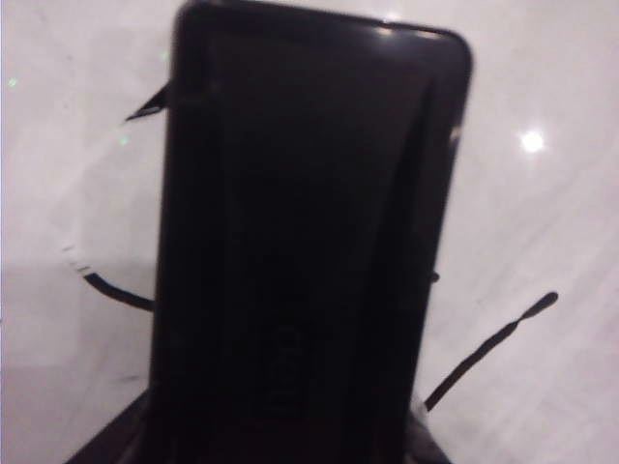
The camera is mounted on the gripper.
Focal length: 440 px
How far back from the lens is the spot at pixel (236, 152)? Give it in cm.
Approximately 7.3 centimeters.
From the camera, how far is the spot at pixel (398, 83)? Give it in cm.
Looks like 7.2 centimeters.
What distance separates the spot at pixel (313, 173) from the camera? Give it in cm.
7.5 centimeters from the camera.
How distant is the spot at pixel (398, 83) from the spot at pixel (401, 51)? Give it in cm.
Somewhere around 0.5 centimeters.
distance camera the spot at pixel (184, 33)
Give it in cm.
6.7 centimeters.
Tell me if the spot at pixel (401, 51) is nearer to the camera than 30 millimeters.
no
